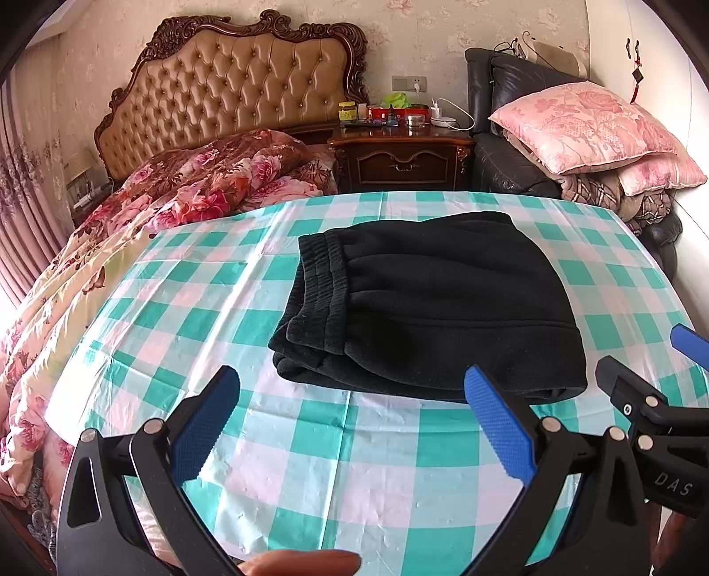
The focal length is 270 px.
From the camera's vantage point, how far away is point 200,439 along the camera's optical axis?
6.8 centimetres

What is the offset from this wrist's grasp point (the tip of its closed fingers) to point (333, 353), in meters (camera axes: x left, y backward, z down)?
(0.015, -0.076, 0.013)

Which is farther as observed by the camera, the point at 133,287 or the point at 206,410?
the point at 133,287

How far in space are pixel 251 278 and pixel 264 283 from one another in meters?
0.031

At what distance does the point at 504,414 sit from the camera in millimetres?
74

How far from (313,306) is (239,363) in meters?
0.131

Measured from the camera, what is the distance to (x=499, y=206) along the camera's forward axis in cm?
46.0

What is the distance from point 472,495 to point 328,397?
0.542ft

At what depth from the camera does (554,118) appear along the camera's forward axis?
51.8 cm

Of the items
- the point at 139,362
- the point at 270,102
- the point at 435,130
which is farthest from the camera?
the point at 270,102

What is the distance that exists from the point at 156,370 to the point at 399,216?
459mm

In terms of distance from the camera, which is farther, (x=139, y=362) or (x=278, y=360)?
(x=139, y=362)

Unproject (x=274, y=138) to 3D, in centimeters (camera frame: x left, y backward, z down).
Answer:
(36.6, -107.7, -70.0)

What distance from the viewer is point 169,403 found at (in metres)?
0.258

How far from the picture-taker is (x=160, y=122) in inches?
46.00

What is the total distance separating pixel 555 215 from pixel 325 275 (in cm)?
48.1

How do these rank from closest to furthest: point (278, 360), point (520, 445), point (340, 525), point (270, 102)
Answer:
point (520, 445)
point (340, 525)
point (278, 360)
point (270, 102)

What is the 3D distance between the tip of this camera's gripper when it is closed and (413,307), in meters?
0.104

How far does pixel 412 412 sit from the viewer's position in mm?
229

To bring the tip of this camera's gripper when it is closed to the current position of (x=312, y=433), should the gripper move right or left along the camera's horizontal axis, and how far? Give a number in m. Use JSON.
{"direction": "left", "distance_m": 0.039}

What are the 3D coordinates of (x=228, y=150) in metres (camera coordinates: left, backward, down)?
(0.568, -1.031, -0.637)

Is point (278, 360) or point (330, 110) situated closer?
point (278, 360)

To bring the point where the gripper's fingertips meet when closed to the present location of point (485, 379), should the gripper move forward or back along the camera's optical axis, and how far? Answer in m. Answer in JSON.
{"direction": "back", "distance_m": 0.037}

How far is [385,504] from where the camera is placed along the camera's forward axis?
0.174 m

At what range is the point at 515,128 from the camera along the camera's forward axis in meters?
0.679

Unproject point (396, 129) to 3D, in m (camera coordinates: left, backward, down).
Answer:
(-0.178, -0.990, -0.674)

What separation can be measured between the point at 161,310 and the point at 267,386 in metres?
0.264
